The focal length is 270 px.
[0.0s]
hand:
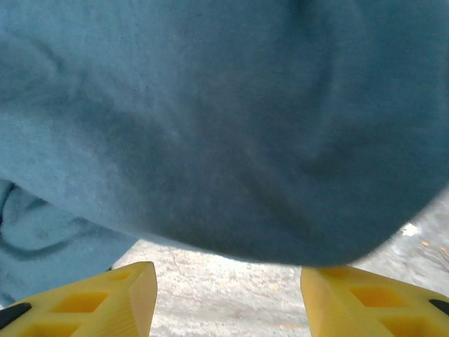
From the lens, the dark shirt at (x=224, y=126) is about 5.0 inches away.
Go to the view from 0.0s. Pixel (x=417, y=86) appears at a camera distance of 4.2 inches.
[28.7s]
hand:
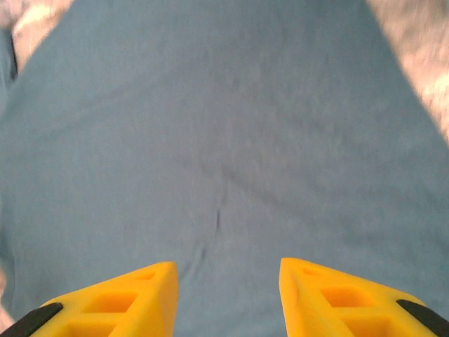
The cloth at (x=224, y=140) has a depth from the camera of 10.1 inches.
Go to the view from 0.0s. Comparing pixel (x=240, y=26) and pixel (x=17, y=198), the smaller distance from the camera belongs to pixel (x=240, y=26).
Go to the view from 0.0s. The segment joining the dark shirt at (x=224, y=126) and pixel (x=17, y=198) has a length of 7.2 inches.
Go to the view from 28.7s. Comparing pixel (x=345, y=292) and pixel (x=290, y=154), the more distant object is pixel (x=290, y=154).
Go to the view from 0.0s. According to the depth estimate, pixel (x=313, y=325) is 3.3 inches from the camera.
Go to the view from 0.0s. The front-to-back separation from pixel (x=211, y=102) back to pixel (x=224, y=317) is 2.3 inches.
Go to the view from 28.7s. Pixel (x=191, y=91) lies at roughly 10.6 inches from the camera.
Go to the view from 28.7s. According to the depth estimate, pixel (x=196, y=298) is 11.4 inches from the camera.
